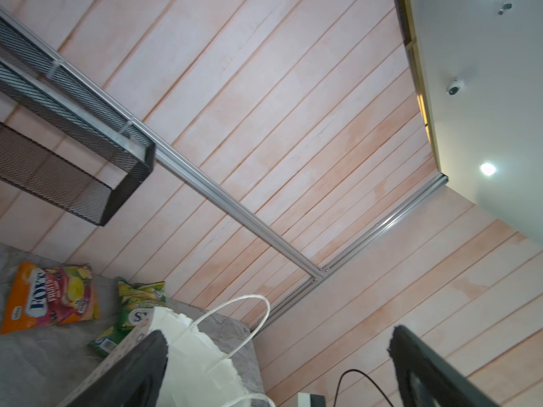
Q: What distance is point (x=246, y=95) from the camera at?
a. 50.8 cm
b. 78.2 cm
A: a. 50.8 cm
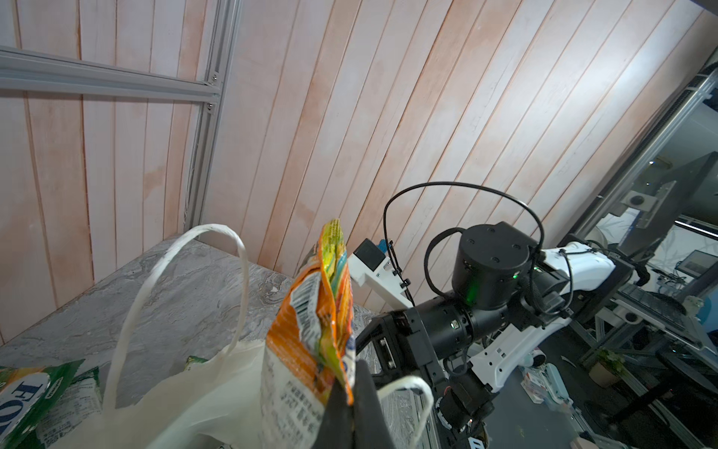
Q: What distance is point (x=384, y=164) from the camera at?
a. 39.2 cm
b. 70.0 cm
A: b. 70.0 cm
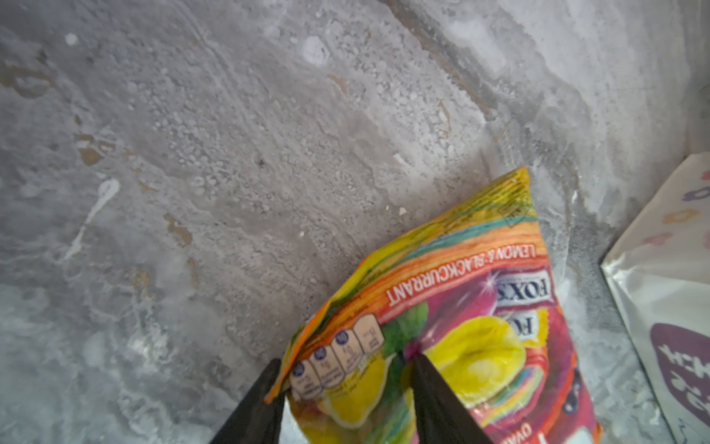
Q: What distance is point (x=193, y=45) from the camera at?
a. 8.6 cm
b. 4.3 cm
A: a. 8.6 cm
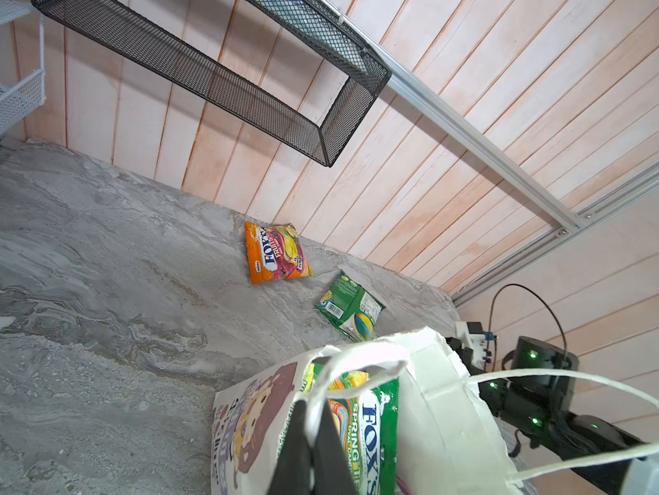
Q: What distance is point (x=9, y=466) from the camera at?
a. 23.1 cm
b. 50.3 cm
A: a. 23.1 cm
